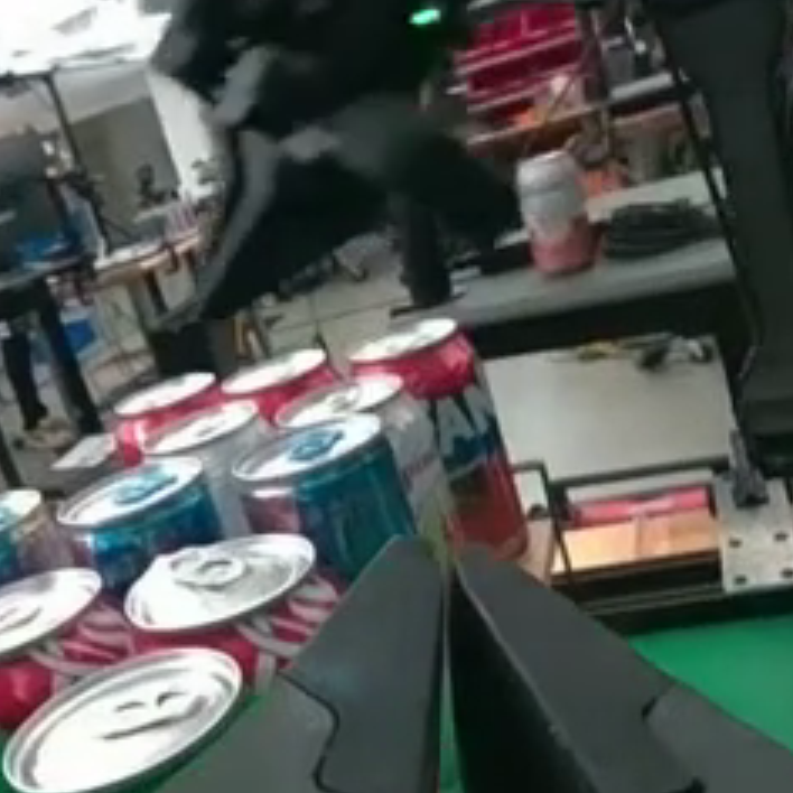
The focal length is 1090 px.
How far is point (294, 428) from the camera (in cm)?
40.6
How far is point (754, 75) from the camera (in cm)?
59.5
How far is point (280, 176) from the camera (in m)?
0.385
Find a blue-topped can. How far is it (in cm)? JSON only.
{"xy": [142, 515], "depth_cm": 34.9}
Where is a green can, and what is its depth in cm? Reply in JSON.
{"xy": [136, 720], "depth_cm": 23.9}
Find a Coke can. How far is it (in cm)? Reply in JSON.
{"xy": [425, 354], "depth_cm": 51.1}
